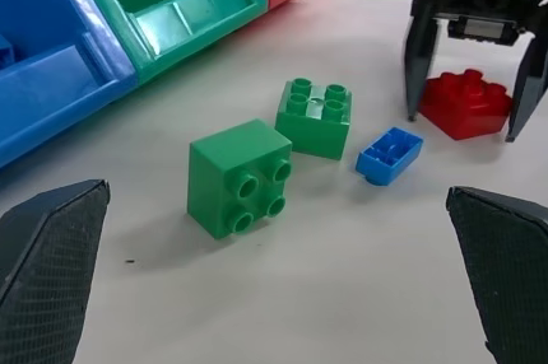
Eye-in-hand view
Query: Give your best guess for how wide the small blue block at pixel (389, 153) is.
Result: About 0.7 in.
Query: Give your best guess for how wide the red block at pixel (465, 103) is.
Result: About 1.7 in.
Query: Which one is closer to the lens, the tabletop at pixel (347, 283) or the small blue block at pixel (389, 153), in this image?
Result: The tabletop.
Query: Find the real distance, not the image one, between the red block at pixel (465, 103) and the tabletop at pixel (347, 283).
Result: About 4.9 in.
